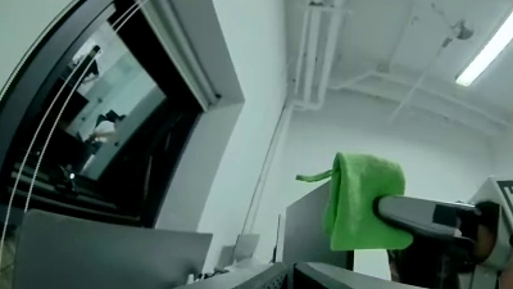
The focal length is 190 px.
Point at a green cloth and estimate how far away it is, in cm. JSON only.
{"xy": [362, 177], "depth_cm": 19.3}
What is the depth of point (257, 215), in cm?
201.9
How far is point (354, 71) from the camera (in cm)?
259.3
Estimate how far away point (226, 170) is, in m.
1.126
